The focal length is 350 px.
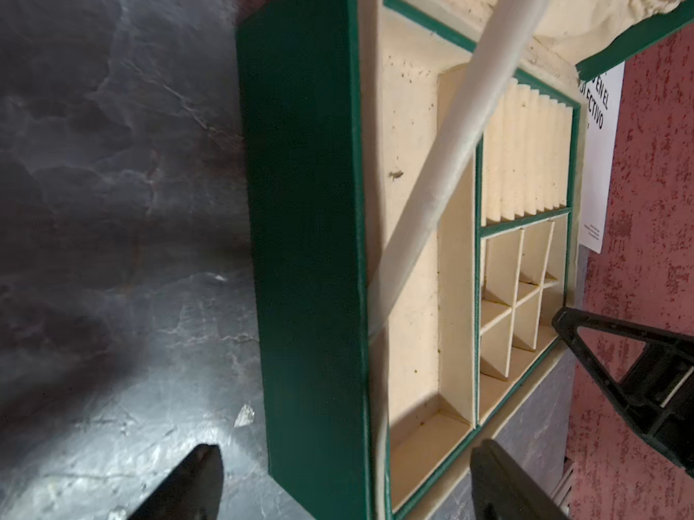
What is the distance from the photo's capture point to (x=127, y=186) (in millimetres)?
107

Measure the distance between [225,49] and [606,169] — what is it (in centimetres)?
42.3

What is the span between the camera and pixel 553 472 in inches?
20.81

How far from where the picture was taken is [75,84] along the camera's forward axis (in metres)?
0.096

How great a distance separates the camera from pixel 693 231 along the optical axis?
1.744 ft

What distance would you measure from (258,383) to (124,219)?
0.077 metres

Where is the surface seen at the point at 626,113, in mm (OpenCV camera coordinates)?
(475, -234, 598)

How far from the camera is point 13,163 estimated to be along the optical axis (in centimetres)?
8.9

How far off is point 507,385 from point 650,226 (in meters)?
0.559

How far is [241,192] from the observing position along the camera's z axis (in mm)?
133

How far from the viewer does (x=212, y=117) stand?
0.123 m

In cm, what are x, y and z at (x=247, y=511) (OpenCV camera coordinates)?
(-4.1, 9.8, 14.6)

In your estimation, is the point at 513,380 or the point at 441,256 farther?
the point at 513,380

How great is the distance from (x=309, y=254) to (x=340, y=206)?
0.78 inches

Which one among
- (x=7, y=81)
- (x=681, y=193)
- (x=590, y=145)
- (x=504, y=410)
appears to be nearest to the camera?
(x=7, y=81)

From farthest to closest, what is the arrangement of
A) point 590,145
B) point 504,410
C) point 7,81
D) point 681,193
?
1. point 681,193
2. point 590,145
3. point 504,410
4. point 7,81

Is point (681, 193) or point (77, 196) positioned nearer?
point (77, 196)

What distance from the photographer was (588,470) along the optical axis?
0.607m

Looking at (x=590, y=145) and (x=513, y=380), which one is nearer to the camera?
(x=513, y=380)

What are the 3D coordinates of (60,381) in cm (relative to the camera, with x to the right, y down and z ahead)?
(-8.1, 3.2, 9.9)

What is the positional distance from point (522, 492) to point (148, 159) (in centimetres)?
13.0

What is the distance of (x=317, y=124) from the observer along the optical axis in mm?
102
